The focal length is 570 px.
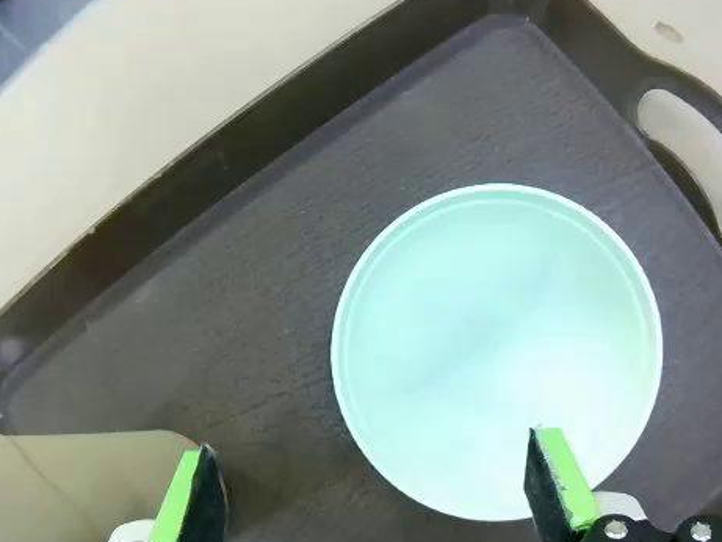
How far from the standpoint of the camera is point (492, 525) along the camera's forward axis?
22.2cm

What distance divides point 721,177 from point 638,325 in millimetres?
113

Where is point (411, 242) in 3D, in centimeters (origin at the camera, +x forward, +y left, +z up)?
(20.2, -1.8, 1.0)

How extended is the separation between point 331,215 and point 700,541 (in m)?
0.203

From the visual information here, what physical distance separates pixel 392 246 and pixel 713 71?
0.667 ft

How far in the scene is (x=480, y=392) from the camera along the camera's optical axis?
22.3cm

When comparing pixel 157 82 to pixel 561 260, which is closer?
pixel 561 260

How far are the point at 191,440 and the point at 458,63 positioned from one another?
21.9 cm

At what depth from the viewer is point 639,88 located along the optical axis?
0.230 meters

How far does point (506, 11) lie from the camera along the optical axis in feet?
0.854

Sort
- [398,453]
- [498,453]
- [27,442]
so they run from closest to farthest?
[27,442] < [398,453] < [498,453]

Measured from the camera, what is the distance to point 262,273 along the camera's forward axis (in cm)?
25.5

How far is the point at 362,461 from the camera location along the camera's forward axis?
23.4 centimetres

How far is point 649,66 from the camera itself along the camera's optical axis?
22.2 centimetres

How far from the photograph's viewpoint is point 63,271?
0.827 ft

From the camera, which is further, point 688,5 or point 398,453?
point 688,5

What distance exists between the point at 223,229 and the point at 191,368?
6.7cm

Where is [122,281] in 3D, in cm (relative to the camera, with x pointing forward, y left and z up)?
(26.7, 11.9, -0.5)

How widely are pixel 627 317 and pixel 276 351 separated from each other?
0.147 metres

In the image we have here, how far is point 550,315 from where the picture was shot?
214 millimetres

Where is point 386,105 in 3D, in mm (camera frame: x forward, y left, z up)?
(262, -12, 79)

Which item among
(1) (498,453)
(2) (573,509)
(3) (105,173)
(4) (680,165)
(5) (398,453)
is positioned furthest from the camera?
(3) (105,173)

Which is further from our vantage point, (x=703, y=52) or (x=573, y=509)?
(x=703, y=52)
